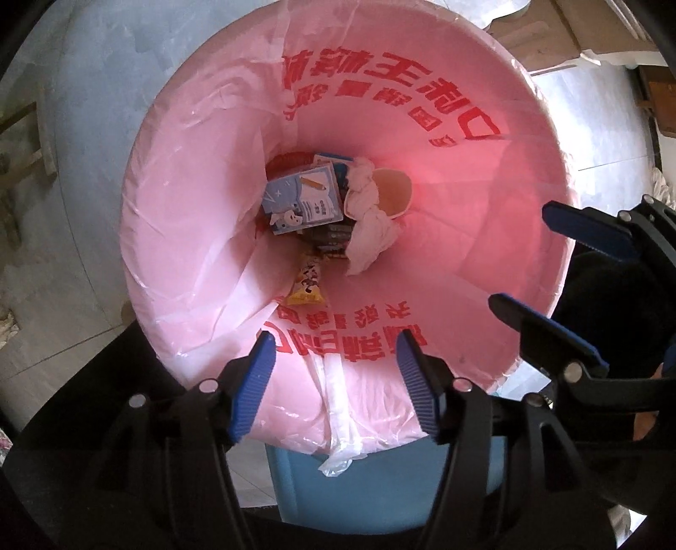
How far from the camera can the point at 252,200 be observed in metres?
0.224

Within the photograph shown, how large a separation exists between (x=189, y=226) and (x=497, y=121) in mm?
199

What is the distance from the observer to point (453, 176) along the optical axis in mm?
211

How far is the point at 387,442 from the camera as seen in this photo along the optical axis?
13.9 cm

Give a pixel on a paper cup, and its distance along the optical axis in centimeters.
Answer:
[395, 188], 27.9 centimeters

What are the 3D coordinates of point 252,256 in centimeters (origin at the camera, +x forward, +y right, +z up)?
(23.1, -7.9, 1.4)

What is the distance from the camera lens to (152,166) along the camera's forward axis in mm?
74

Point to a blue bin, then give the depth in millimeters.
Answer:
(380,486), 211 millimeters

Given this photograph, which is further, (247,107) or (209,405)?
(247,107)

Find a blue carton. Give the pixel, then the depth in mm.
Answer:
(302, 198), 268 mm

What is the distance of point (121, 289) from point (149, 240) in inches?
15.11

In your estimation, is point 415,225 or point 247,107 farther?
point 415,225

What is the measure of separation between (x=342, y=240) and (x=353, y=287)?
5.5cm

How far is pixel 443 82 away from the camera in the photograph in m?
0.124

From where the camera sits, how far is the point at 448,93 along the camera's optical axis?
0.133m

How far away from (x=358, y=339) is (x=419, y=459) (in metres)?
0.169

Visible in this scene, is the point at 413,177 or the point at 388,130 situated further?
the point at 413,177

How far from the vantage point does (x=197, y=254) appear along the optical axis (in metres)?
0.132

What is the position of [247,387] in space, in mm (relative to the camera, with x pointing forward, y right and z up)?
(81, -32, -40)

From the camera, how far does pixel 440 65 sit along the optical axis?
0.109 m

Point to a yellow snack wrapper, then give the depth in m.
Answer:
[308,281], 0.272 m
